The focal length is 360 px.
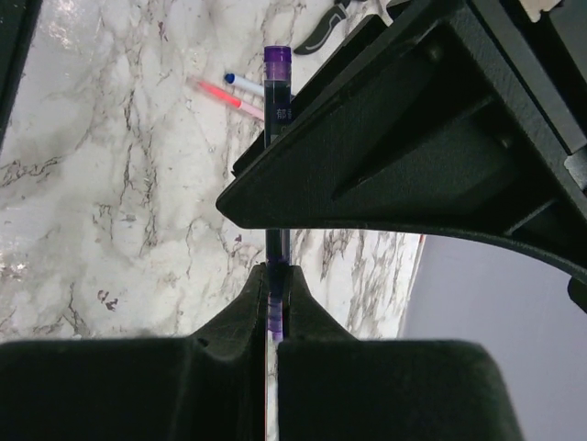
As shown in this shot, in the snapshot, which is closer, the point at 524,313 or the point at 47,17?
the point at 47,17

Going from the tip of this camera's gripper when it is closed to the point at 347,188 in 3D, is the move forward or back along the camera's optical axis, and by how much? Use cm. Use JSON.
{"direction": "back", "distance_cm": 4.4}

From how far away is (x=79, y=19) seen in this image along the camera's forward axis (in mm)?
240

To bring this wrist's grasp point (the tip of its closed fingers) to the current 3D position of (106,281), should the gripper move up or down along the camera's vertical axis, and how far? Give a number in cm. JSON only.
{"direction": "down", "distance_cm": 2.6}

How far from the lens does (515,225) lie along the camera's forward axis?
0.337 feet

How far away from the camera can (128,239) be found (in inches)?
11.39

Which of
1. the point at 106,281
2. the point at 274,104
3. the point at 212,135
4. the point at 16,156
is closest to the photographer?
the point at 274,104

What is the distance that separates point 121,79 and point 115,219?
10.5 centimetres

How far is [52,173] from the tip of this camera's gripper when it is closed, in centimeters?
19.3

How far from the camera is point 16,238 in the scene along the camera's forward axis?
0.764 feet

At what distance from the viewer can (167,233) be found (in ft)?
1.033

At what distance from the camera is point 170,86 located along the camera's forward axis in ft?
0.969

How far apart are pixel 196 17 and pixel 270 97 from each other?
0.237 m

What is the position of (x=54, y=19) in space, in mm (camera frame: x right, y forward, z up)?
(-156, 230, 131)

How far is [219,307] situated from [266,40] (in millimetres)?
277

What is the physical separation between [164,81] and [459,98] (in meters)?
0.264

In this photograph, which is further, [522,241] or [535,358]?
[535,358]

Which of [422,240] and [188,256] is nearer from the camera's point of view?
[188,256]

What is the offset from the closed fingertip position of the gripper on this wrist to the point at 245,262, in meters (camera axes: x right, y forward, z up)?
(-0.049, 0.242, -0.023)

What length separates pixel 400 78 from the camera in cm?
8.8

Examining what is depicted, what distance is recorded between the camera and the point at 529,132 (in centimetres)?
8.2

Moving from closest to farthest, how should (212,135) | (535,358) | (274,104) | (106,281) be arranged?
(274,104) < (106,281) < (212,135) < (535,358)

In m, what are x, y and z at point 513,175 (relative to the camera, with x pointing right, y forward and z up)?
(0.062, 0.102, 0.013)

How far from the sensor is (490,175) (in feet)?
0.330

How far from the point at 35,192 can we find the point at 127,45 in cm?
12.5

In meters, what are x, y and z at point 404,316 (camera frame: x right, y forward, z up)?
(0.234, 0.773, -0.201)

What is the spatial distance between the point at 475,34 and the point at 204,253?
310 millimetres
